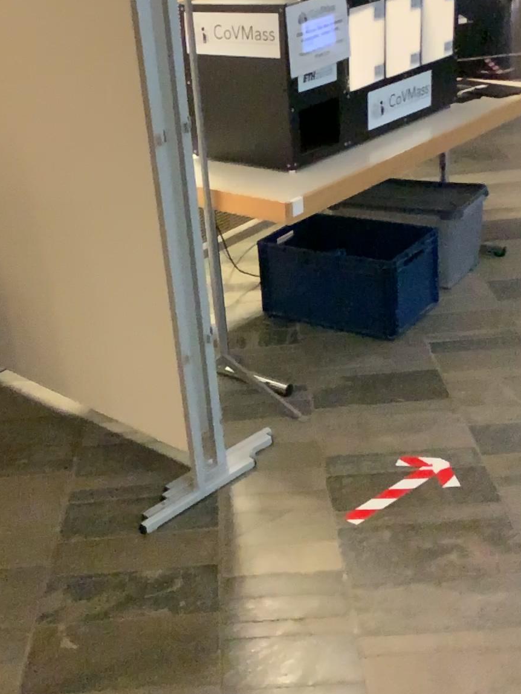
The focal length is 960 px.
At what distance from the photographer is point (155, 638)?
226 cm

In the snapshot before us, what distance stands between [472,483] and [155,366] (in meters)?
0.94

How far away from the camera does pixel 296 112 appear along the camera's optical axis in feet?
10.0

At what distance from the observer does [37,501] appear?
281 cm

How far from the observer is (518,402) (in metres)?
3.10

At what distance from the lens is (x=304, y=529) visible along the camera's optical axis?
2607 mm

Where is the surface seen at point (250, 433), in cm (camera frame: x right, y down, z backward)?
(-3, 27, -301)

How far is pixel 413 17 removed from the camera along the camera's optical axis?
3452 mm

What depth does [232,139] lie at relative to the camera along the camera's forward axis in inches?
124

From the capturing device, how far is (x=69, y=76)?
95.7 inches

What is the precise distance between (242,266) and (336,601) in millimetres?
1759

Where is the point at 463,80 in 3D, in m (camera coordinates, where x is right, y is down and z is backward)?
(0.84, -1.10, -3.97)

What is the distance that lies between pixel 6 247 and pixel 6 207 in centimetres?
16

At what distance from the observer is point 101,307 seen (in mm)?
2751

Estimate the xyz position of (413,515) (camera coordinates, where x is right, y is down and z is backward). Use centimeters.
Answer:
(41, 45, -261)

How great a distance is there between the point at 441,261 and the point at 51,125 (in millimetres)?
1936

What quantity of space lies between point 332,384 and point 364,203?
40.3 inches
